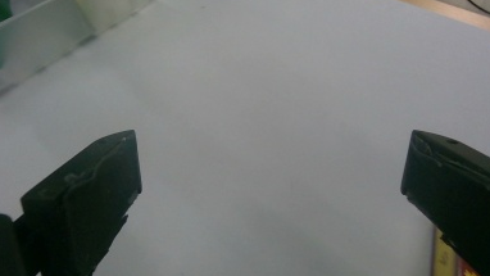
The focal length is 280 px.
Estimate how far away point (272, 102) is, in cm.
21.3
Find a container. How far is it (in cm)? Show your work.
Location: (57, 28)
Endpoints: (42, 3), (69, 52)
Span in pixels = √((69 - 42)² + (52 - 3)²) = 56 px
Physical span ≈ 4.7 cm
Depth = focal length × physical span / span in pixels = 280 × 4.7 / 56 = 23.5 cm
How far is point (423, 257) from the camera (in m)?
0.150
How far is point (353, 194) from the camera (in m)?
0.170
